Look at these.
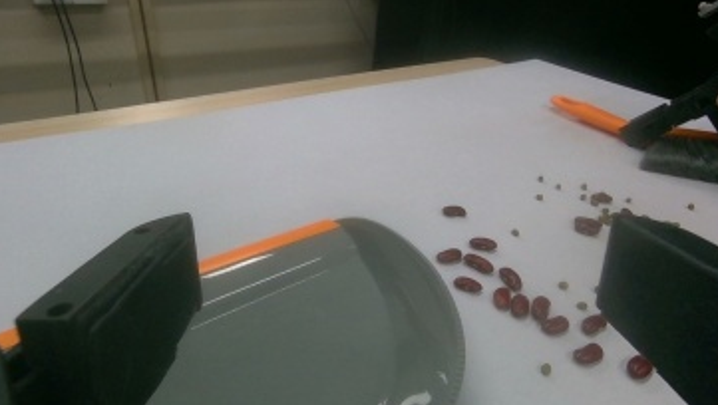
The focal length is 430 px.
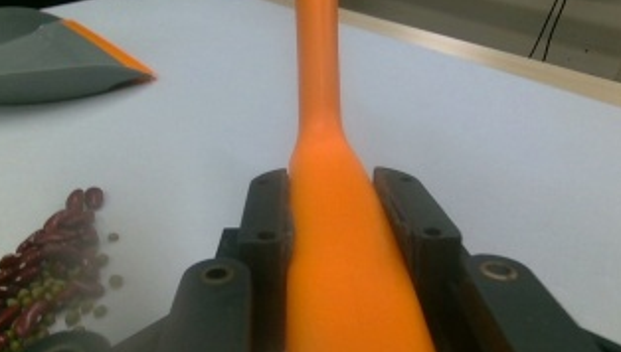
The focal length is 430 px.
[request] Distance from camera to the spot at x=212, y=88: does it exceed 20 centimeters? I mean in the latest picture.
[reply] yes
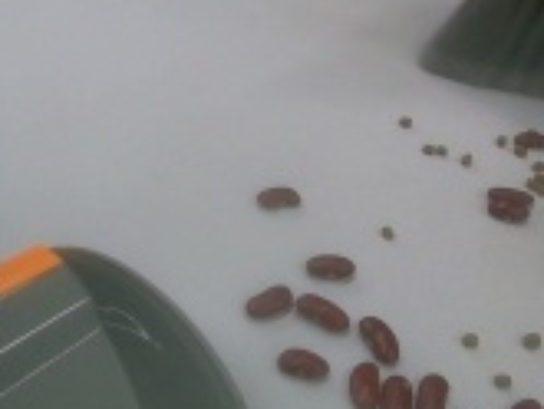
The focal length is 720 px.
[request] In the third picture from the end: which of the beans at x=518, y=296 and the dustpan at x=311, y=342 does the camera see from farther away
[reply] Of the beans at x=518, y=296 and the dustpan at x=311, y=342, the one farther from the camera is the beans.
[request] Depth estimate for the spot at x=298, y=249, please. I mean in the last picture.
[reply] Measured from the camera, the spot at x=298, y=249 is 25 centimeters away.
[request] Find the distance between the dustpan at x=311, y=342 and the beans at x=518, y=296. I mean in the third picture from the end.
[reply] distance from the dustpan at x=311, y=342 to the beans at x=518, y=296 is roughly 11 centimeters
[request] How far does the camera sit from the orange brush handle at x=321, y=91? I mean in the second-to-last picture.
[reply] The camera sees the orange brush handle at x=321, y=91 at a depth of 11 centimeters.
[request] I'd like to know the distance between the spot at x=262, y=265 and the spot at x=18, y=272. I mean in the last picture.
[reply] The spot at x=262, y=265 and the spot at x=18, y=272 are 8 centimeters apart.
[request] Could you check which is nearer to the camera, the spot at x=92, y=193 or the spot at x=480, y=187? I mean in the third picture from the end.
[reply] Of the spot at x=92, y=193 and the spot at x=480, y=187, the lower depth value goes to the spot at x=92, y=193.
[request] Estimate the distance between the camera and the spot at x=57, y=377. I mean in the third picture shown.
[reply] The image puts the spot at x=57, y=377 at a depth of 20 centimeters.
